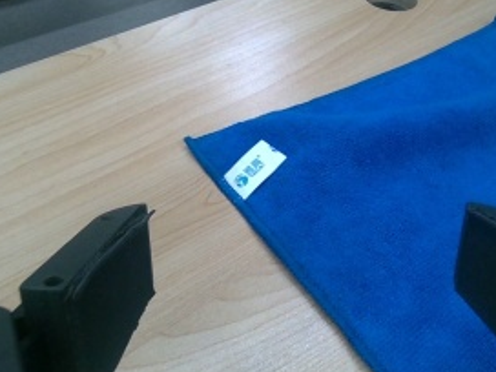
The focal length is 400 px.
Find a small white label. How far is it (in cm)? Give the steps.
Location: (256, 166)
Edges: (233, 189), (274, 148)
Size in pixels = √((274 − 233)² + (189 − 148)²) = 58 px
Physical size ≈ 3.5 cm
Distance from the camera = focal length × physical size ÷ size in pixels = 400 × 3.5 ÷ 58 = 24.1 cm
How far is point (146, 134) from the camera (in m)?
0.252
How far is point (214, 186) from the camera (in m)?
0.228
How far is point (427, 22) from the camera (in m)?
0.340
